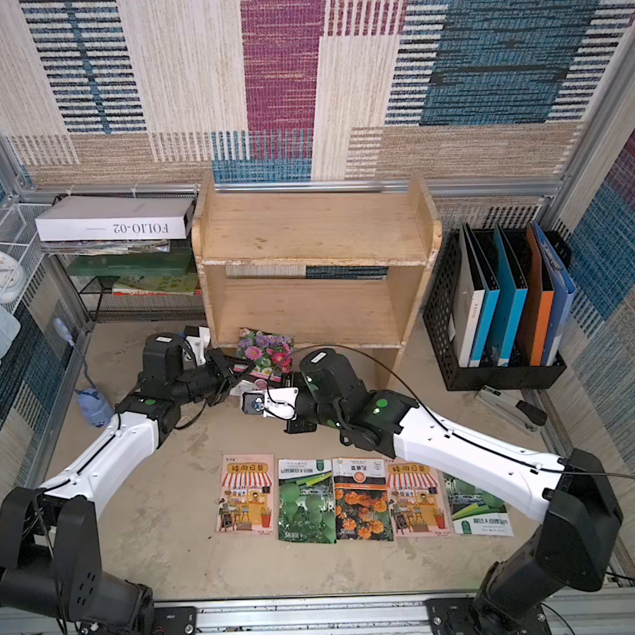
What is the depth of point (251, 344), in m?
0.86
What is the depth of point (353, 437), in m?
0.59
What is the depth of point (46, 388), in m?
1.08
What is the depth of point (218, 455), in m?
0.96
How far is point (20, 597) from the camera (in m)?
0.44
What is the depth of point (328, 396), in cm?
61.3
